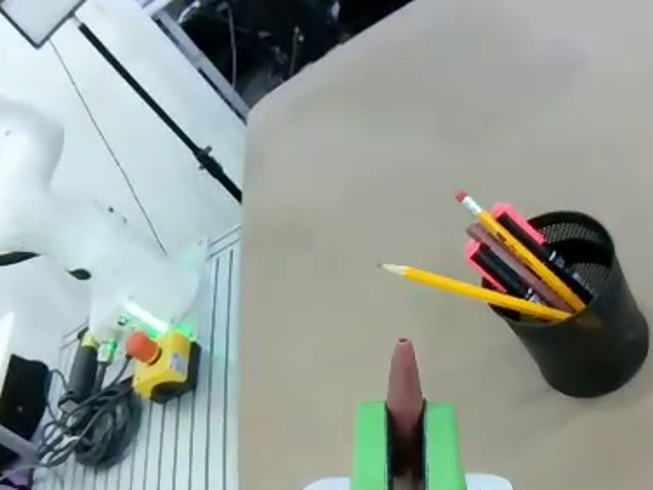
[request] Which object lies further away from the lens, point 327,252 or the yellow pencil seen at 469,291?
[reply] Point 327,252
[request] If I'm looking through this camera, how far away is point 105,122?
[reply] 1905 millimetres
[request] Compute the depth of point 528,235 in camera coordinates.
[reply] 366 millimetres
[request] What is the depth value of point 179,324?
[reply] 970 millimetres
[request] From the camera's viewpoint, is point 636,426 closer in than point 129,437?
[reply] Yes
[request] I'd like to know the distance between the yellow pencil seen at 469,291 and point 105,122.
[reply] 1789 millimetres
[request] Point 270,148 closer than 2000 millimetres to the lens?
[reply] Yes
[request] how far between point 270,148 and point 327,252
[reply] 275 millimetres
